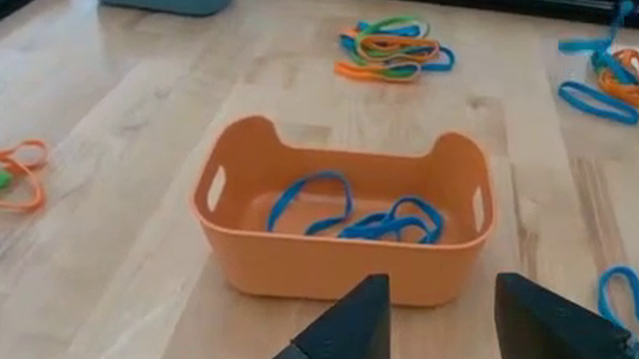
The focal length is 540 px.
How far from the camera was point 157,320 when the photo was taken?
0.945 ft

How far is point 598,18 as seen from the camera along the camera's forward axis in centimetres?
59.5

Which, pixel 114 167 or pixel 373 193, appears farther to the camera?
pixel 114 167

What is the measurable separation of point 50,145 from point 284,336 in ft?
0.789

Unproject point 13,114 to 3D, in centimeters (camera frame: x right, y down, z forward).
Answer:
(-22.8, -4.8, 44.0)

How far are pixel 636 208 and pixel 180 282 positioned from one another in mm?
307

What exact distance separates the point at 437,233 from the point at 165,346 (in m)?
0.165

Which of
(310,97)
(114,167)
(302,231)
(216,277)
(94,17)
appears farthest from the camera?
(94,17)

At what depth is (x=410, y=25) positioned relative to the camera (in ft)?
1.843

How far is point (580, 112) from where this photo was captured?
0.449m

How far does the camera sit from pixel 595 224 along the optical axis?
0.338 m

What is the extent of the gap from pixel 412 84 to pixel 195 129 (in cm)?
19.2

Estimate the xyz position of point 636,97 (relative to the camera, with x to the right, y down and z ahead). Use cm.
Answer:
(28.6, -7.5, 45.2)

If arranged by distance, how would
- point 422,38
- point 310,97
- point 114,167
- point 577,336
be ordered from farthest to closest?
point 422,38
point 310,97
point 114,167
point 577,336

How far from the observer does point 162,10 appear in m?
0.587

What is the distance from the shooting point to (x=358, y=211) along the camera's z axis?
13.52 inches

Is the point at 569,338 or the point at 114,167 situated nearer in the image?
the point at 569,338

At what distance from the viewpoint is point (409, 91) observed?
0.474 metres

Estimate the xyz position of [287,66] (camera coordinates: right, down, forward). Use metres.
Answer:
(-0.027, -0.103, 0.505)

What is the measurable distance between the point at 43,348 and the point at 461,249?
0.691 ft

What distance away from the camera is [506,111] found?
0.448m

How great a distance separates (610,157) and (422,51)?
0.662 feet

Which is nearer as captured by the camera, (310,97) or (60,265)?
(60,265)
